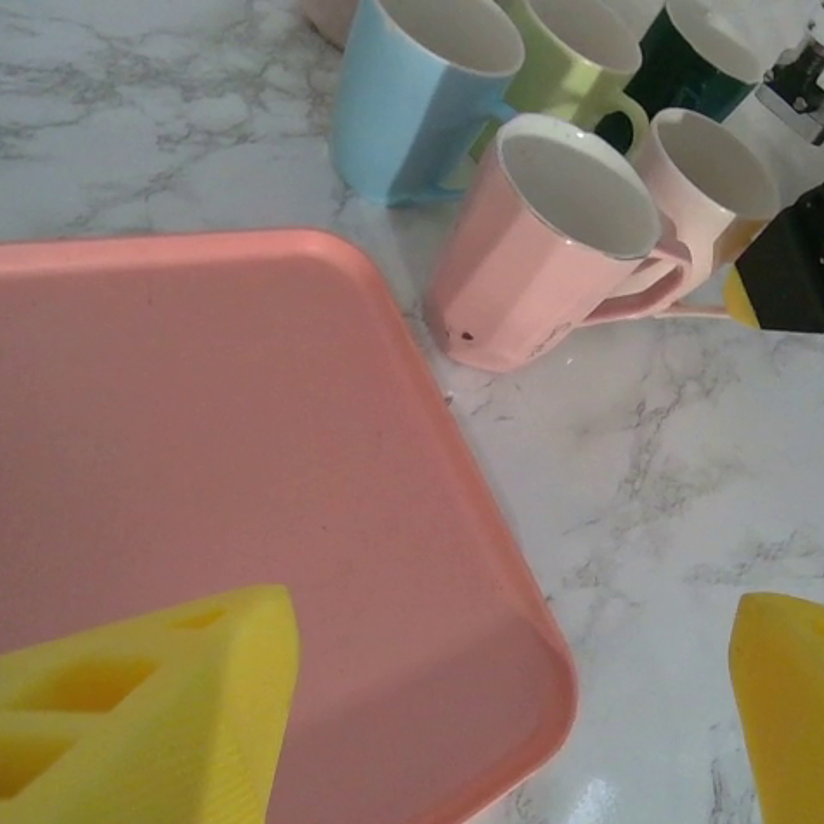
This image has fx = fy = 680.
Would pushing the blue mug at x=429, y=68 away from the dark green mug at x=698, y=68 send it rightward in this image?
no
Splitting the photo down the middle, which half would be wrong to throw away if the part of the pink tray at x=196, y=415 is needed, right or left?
left
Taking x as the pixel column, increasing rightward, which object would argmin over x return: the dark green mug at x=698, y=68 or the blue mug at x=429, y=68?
the blue mug
